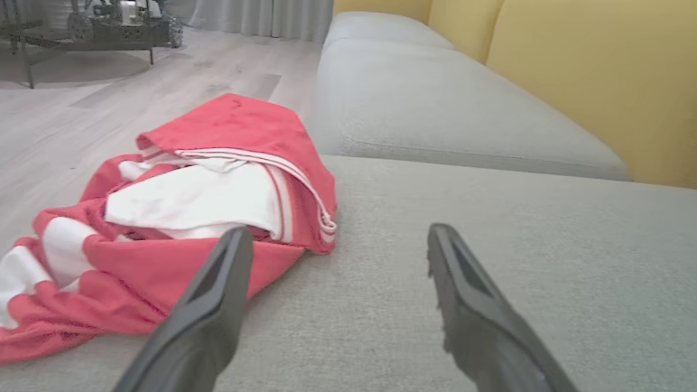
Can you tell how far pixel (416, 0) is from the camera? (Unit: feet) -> 9 ft
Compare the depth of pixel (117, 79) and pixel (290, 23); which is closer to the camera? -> pixel (117, 79)
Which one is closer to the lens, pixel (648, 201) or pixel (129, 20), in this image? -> pixel (648, 201)
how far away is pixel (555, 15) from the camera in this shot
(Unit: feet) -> 4 ft
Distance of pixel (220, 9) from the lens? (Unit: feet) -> 12 ft
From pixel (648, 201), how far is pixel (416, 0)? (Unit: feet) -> 8 ft
